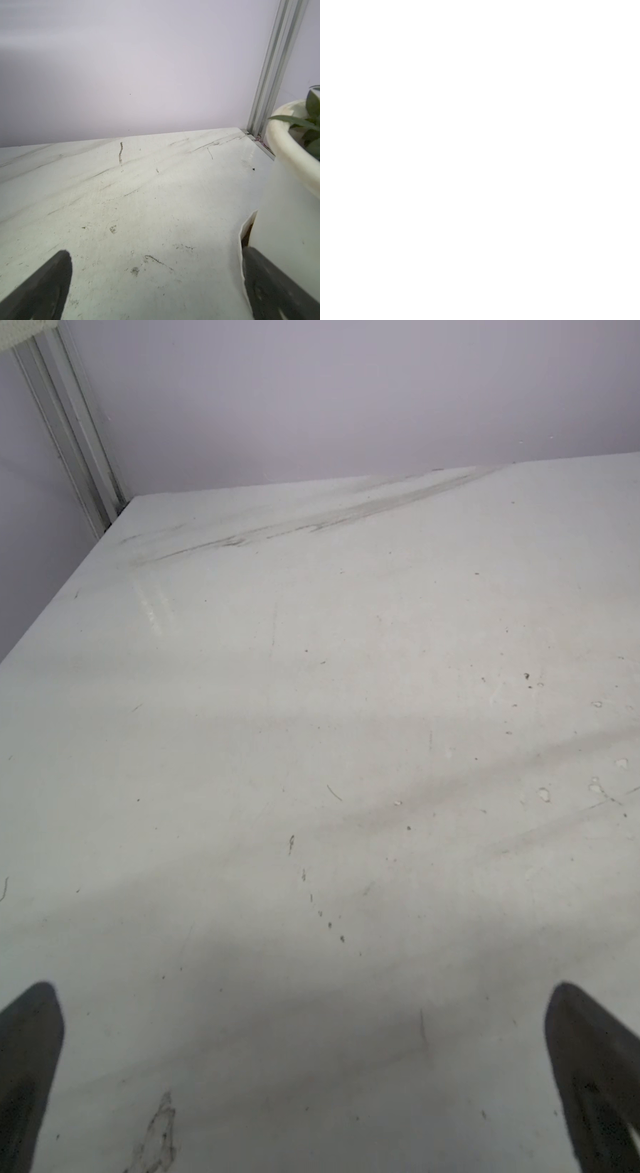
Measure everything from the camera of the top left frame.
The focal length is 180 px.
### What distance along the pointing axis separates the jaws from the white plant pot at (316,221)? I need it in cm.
Approx. 0.6 cm.

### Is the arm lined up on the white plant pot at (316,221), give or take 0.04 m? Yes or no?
No

